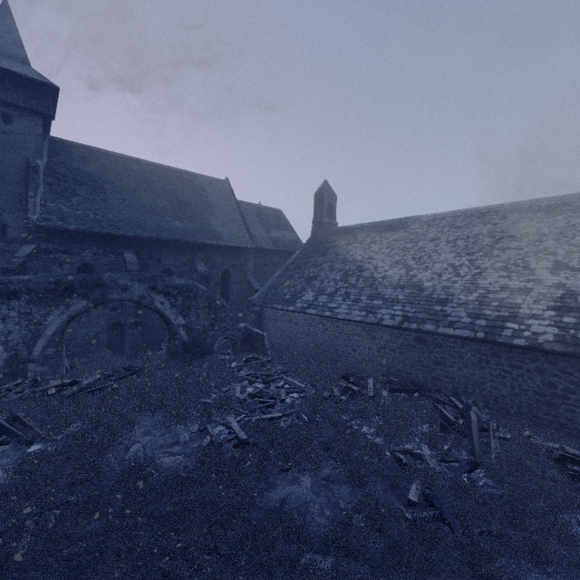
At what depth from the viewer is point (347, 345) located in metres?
15.2

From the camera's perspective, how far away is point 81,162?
18.2 m

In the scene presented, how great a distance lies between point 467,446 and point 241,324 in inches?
492

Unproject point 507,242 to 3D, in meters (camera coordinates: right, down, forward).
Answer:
(10.02, -2.19, 13.34)

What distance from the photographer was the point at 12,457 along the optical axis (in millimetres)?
7547

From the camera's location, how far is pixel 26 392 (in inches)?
409

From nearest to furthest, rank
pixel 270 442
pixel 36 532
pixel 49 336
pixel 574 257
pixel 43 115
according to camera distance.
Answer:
pixel 36 532
pixel 270 442
pixel 574 257
pixel 49 336
pixel 43 115

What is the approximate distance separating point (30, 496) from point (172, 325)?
30.5 feet

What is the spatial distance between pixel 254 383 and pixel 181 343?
4842 millimetres

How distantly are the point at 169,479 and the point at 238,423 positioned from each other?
297 centimetres

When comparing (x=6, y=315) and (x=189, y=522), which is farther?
(x=6, y=315)

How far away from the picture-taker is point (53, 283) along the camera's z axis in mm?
12055

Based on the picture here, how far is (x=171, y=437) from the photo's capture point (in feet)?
28.4

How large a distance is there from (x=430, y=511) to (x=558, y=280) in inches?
382

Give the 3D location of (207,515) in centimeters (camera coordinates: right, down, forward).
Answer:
(-159, 431, 555)

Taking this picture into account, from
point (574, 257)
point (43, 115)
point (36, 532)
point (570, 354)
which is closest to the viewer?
point (36, 532)

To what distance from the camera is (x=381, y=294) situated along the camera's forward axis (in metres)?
15.0

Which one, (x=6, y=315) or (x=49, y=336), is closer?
(x=6, y=315)

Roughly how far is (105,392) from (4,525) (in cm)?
561

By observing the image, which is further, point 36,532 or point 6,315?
point 6,315

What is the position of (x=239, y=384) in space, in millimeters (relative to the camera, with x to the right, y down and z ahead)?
(-2180, 4105, 12570)

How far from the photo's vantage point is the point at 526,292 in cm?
1091

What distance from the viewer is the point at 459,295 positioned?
12359mm
